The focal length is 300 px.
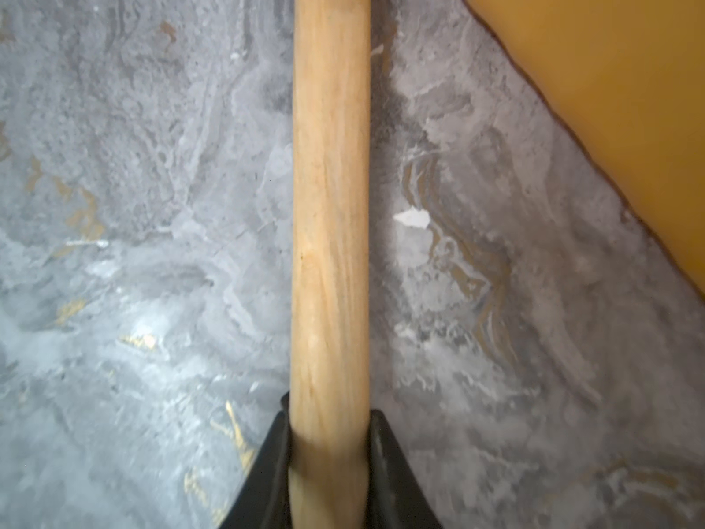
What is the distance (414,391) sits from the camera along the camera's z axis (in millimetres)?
105

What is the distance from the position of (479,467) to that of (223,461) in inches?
3.43

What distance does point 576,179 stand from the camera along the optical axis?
117 millimetres

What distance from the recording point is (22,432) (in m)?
0.092

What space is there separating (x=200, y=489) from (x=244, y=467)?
0.016 m

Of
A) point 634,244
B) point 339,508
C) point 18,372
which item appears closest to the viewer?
point 339,508

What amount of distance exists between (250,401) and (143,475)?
1.63 inches

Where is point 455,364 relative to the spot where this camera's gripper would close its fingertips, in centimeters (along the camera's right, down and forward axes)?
(4.2, -1.7, 1.1)

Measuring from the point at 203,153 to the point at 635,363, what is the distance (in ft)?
0.560

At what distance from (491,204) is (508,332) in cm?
4.4

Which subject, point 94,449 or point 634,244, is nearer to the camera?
point 94,449

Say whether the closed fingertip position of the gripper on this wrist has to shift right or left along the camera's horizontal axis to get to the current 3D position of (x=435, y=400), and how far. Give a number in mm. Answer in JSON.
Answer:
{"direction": "right", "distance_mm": 35}

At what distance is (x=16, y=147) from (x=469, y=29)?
0.177 metres

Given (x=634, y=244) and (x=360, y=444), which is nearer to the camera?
(x=360, y=444)

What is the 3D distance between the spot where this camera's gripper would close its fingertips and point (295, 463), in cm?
2.5

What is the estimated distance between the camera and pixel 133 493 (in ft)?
0.308

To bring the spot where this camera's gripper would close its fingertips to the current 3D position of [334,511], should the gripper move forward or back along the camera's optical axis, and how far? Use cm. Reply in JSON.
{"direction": "back", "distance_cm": 2.5}

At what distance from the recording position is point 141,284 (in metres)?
0.100

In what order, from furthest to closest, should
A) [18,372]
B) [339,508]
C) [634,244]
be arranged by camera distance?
[634,244] → [18,372] → [339,508]

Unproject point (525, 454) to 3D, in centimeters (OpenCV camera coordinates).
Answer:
(5.9, 6.0, 10.6)

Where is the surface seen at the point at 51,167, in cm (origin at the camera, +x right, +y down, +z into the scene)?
(-11.1, -3.3, 10.0)

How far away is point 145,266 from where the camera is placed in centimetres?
10.0

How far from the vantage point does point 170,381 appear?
98 mm

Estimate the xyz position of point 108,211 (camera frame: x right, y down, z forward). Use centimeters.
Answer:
(-8.9, -1.8, 10.1)

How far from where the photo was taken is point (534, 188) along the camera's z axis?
0.377 ft

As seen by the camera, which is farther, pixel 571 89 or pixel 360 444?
pixel 571 89

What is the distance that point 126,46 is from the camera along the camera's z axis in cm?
10.6
